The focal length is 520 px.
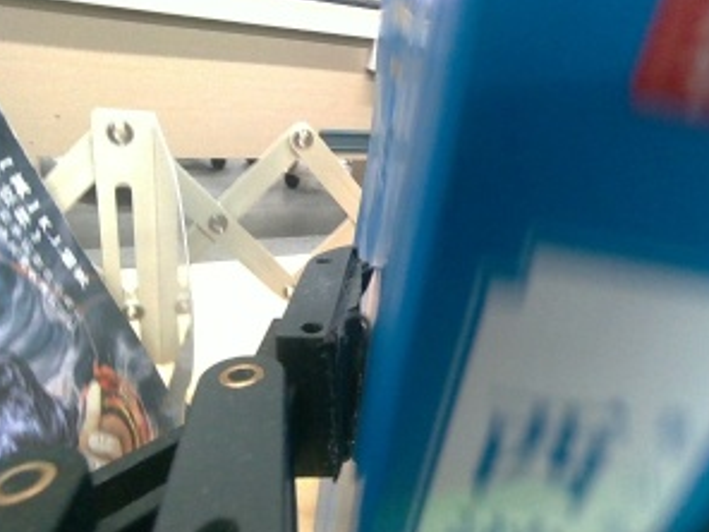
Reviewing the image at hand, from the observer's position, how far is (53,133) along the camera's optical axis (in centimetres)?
130.0

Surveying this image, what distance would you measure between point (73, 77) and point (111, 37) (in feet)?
0.431

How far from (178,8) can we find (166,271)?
119.6 centimetres

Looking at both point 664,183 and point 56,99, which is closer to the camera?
point 664,183

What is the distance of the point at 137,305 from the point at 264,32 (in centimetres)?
124.7

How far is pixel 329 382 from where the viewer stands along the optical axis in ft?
0.259

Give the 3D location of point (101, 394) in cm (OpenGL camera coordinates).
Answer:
(-10.1, -5.1, -21.7)

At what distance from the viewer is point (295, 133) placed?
0.250 meters

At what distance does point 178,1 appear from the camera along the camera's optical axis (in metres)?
1.226

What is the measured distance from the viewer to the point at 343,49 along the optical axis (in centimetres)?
143.0

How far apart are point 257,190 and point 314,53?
50.09 inches

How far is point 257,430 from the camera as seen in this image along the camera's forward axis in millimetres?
65

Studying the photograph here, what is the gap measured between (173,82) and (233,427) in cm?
142.3

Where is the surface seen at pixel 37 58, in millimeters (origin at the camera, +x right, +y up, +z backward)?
(-704, 462, -1207)

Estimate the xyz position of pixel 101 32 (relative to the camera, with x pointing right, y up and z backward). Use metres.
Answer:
(-0.572, 0.533, -1.222)

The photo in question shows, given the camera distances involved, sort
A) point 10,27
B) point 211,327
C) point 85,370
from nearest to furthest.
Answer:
point 85,370
point 211,327
point 10,27

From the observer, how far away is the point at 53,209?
221 millimetres

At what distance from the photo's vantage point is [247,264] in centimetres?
27.5

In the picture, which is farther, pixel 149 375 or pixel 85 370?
pixel 149 375

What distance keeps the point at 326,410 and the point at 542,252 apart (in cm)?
4.5

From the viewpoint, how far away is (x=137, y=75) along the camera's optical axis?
1.296 metres

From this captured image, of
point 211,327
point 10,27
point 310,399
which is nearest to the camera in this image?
point 310,399
